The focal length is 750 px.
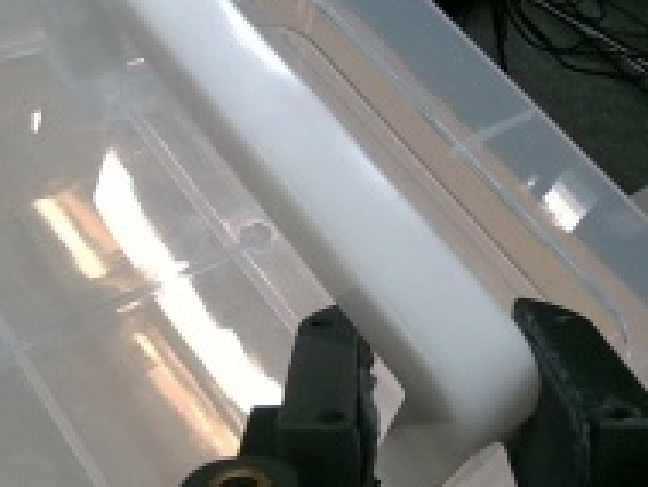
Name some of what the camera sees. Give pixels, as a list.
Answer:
- white handle [303,169]

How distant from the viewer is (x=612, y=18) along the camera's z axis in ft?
6.070

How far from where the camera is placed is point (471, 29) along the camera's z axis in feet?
5.492

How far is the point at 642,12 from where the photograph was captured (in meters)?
1.907

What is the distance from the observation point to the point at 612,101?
5.433ft
